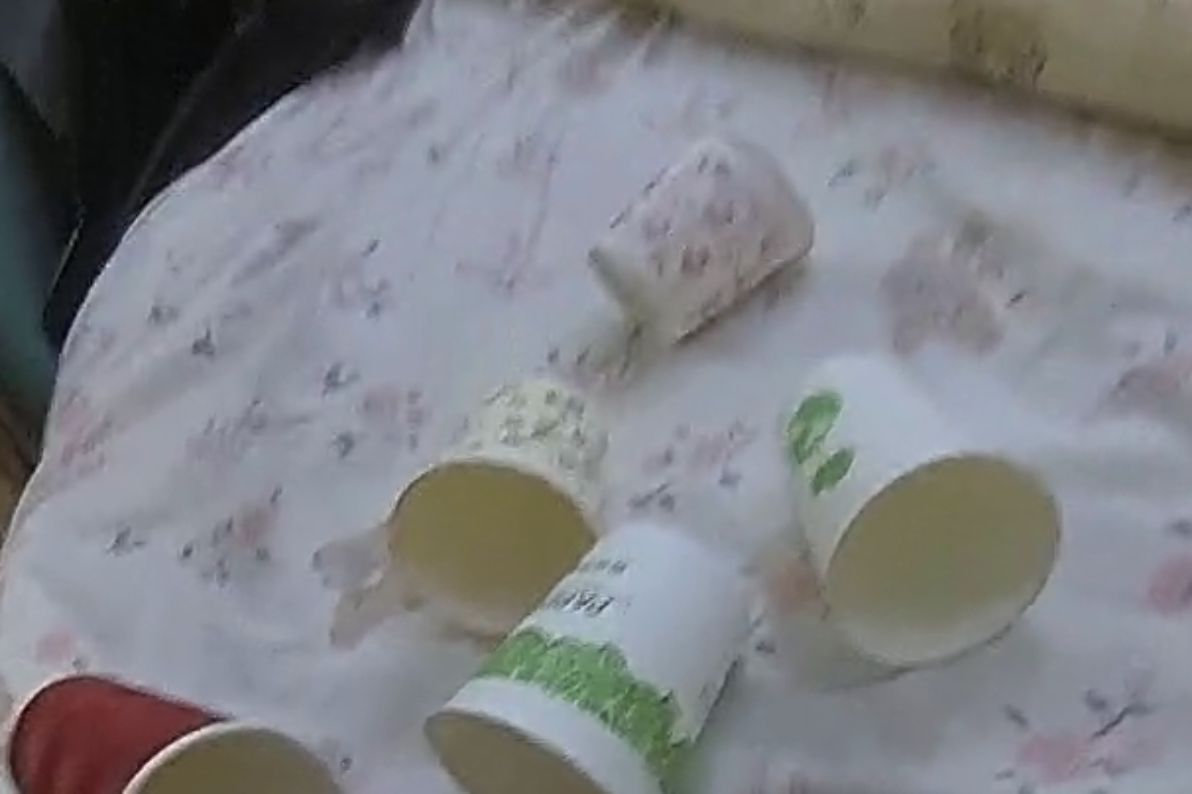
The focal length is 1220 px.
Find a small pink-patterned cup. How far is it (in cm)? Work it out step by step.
Position in the image: (713, 225)
Opposite edges: (657, 178), (743, 298)
Size in pixels = √((743 − 657)² + (298 − 178)²) = 148 px
Physical size ≈ 5.9 cm
Distance = focal length × physical size / size in pixels = 1220 × 5.9 / 148 = 48.6 cm
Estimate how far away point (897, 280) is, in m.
0.47
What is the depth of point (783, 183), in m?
0.46
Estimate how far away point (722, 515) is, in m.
0.41
